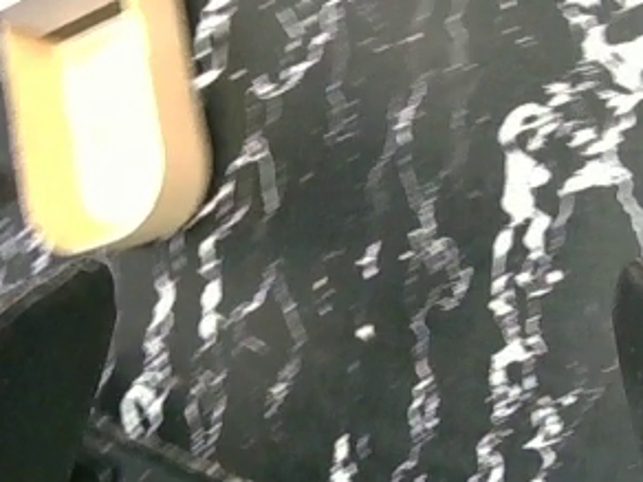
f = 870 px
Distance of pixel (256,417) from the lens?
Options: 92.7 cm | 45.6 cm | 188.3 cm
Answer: 45.6 cm
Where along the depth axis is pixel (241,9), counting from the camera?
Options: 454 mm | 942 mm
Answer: 454 mm
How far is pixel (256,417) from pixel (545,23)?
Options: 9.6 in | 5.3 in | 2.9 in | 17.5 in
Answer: 9.6 in
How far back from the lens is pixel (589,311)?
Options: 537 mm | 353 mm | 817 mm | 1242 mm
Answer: 353 mm
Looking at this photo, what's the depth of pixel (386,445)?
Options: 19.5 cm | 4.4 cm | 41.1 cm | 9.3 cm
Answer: 41.1 cm
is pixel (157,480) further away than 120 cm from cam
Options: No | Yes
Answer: No
